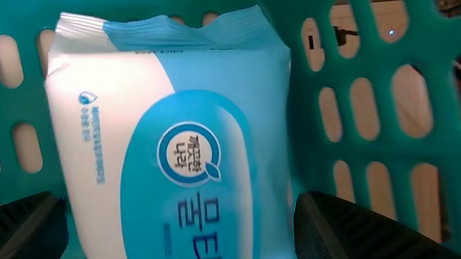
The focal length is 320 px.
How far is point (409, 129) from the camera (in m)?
0.10
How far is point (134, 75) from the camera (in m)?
0.10
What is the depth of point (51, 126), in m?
0.14
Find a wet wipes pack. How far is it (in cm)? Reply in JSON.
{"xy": [168, 111], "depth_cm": 10.2}
